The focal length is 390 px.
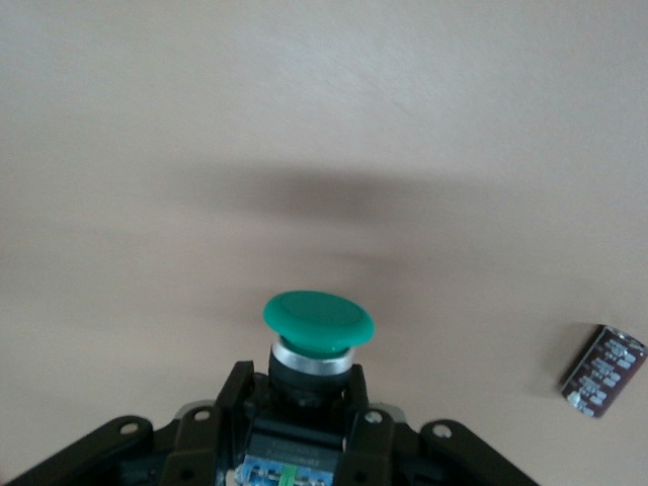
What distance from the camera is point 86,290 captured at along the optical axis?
305mm

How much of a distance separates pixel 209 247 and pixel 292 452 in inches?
7.28

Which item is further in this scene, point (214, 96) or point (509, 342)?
point (509, 342)

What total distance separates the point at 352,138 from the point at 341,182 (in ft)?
0.10

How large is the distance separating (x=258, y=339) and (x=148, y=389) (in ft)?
0.36

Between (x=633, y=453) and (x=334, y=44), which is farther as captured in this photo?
(x=633, y=453)

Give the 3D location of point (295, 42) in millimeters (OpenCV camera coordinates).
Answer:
(-20, -128, 246)

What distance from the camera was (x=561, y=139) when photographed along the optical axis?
0.831ft

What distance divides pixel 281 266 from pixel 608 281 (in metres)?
0.24

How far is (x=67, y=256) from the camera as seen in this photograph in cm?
29.8

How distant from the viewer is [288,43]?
24.6cm

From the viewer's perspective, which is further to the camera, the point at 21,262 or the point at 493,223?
the point at 21,262

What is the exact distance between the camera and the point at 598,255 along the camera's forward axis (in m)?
0.27

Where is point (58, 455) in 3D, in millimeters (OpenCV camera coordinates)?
(-69, 54, 100)

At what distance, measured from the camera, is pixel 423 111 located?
25.3 centimetres

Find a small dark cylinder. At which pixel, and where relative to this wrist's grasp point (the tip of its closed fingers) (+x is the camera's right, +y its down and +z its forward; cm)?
(605, 370), offset (20.7, 2.8, 10.8)

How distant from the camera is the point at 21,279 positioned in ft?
1.00

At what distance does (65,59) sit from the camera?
257 millimetres
